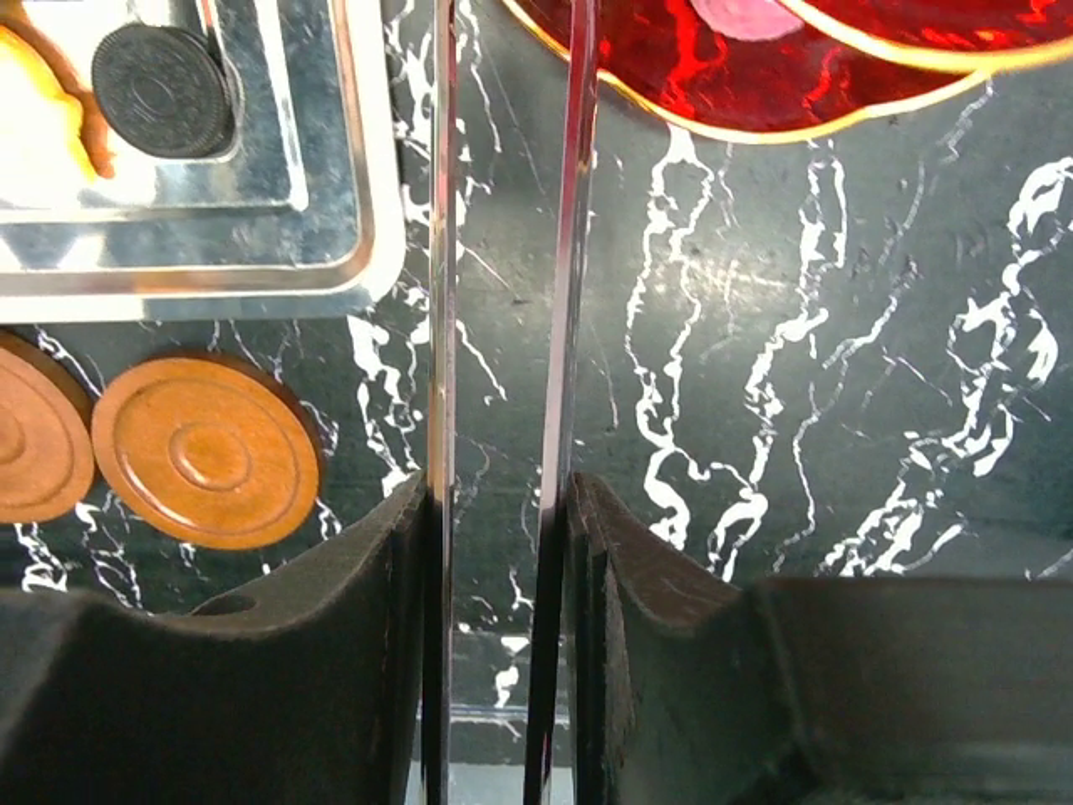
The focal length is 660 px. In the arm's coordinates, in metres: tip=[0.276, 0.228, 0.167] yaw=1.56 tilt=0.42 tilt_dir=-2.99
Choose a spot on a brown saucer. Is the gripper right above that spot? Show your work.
Brown saucer: at (203, 443)
Spot straight below the gripper: (535, 287)
Gap right in the image ≈ -0.160 m
Gap up in the image ≈ -0.081 m
Image right, in the arm's axes = (cos(yaw), sin(yaw)) = (cos(1.56), sin(1.56)) = (0.011, 1.000)
Image up, in the arm's axes = (-sin(yaw), cos(yaw)) = (-1.000, 0.011)
Move = gap right × image right + gap up × image up = -0.160 × (0.011, 1.000) + (-0.081) × (-1.000, 0.011) = (0.079, -0.161) m
Goal = tip + move = (0.276, 0.228) + (0.079, -0.161) = (0.355, 0.067) m
Length of the move = √(0.079² + (-0.161)²) = 0.179 m
Lined up (within 0.02 m)? 0.179 ≥ 0.02, so no
